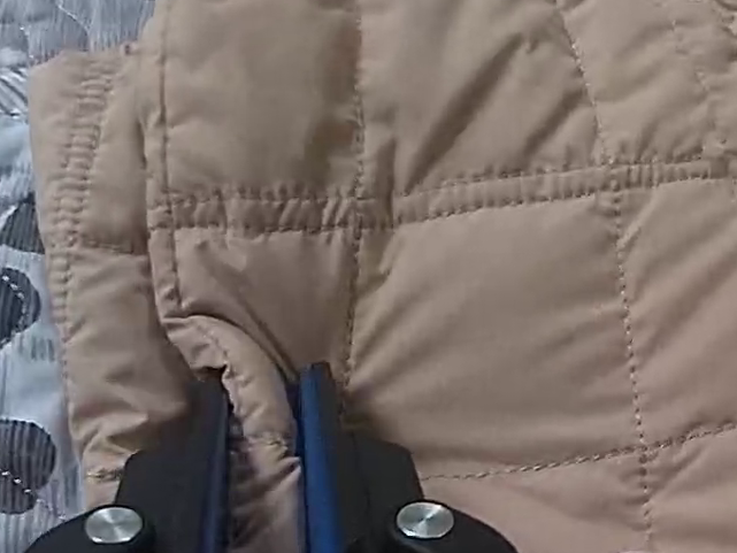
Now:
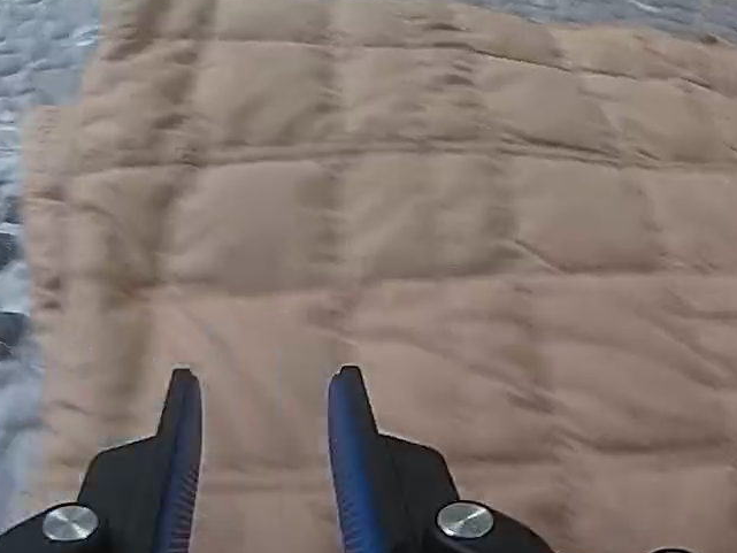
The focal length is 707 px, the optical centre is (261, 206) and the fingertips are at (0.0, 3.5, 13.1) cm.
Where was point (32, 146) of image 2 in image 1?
[59, 108]
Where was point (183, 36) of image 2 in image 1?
out of view
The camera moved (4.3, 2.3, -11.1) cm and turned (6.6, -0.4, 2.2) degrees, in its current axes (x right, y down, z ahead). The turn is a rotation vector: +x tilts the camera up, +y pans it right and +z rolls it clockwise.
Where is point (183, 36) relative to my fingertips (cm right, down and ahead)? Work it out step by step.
Match in image 1: out of view, so can't triangulate
Estimated depth ≈ 27.4 cm
Right of the camera ≈ -3.1 cm
Down from the camera ≈ -6.8 cm
From the fingertips = (right, down, depth) - fingertips = (-3.1, -6.8, 27.4) - (0.0, 3.5, 13.1) = (-3.1, -10.3, 14.3) cm
Would the fingertips close on that exact spot? no
